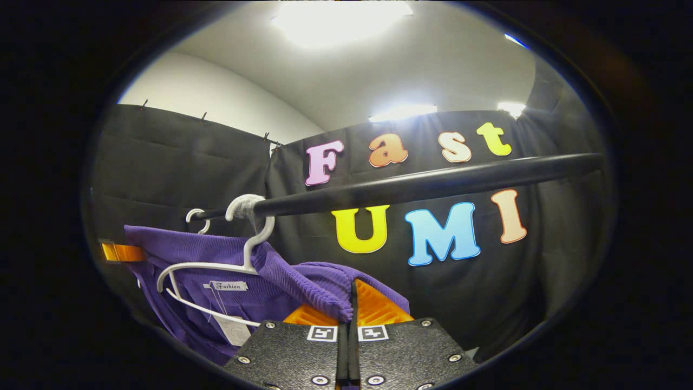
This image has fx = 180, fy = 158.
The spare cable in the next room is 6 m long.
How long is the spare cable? 6 m
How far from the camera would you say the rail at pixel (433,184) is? 0.11 m
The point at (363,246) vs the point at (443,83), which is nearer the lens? the point at (363,246)
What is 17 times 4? 68
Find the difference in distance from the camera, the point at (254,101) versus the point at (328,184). 0.45 m
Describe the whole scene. A black rail crosses the view, with white hangers and a purple garment on it. Behind it, colourful letters are fixed to black curtains under a lit ceiling. The black and orange gripper is at the bottom, close to the garment.
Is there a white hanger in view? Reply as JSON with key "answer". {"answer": "yes"}
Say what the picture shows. A purple garment hangs on a rail in front of a black curtain with colourful letters, seen through a fisheye lens.
